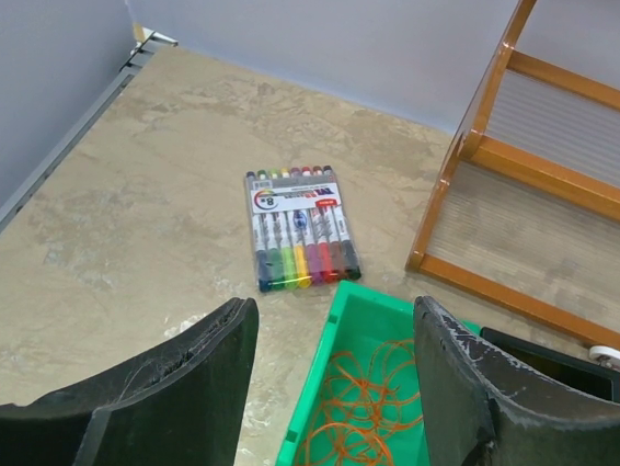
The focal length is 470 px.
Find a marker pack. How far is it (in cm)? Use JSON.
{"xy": [305, 248], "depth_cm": 47.3}
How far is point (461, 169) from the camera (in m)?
0.573
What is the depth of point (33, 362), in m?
0.388
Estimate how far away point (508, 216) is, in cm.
54.6
